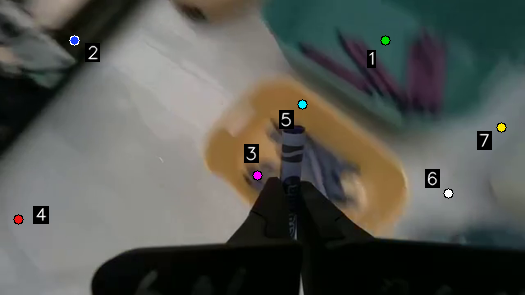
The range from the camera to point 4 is 12.8 inches.
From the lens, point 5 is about 10.1 inches away.
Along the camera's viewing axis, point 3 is 10.8 inches out.
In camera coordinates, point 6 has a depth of 9.5 inches.
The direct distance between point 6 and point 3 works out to 7.0 inches.
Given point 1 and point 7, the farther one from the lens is point 1.
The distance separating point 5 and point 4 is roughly 14.7 inches.
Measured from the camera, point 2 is 14.5 inches away.
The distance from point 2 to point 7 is 20.5 inches.
